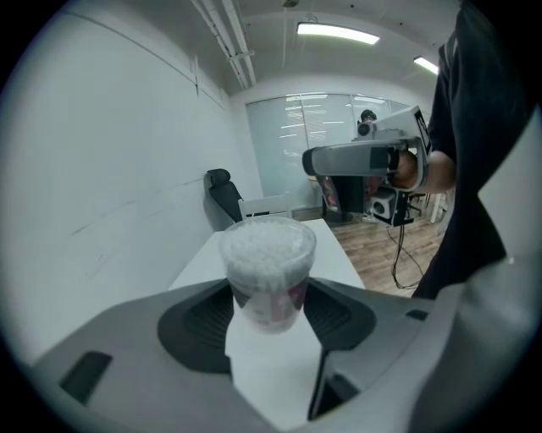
**Now find how far the white table at <334, 254> is from the black chair at <222, 194>.
[A] 580mm
[B] 1069mm**
B

**Now find how far the spot at <189, 201> is from the spot at <211, 228>.
[A] 206mm
[B] 337mm
[C] 126mm**
B

**Now find how far the spot at <205, 230> is from the spot at <294, 198>.
[A] 1084mm
[B] 2076mm
[C] 566mm**
B

**Now find how far the spot at <228, 205> is from the spot at <234, 199>.
[A] 172mm
[B] 263mm**
A

